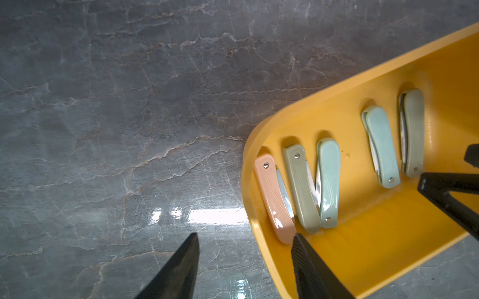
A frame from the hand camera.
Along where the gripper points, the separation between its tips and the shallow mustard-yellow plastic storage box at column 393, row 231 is 54 mm.
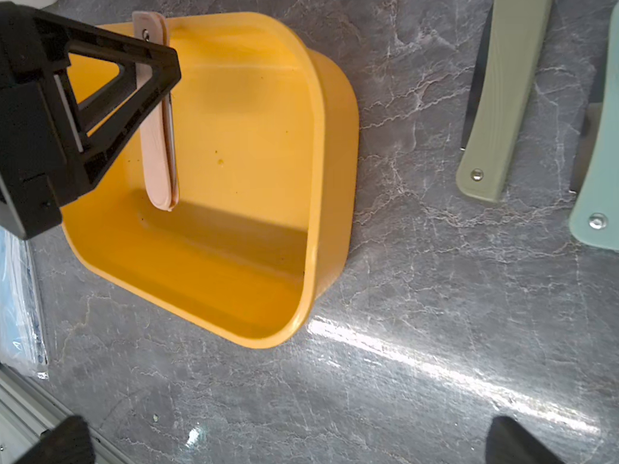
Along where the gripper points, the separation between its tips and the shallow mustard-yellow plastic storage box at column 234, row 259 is 195 mm.
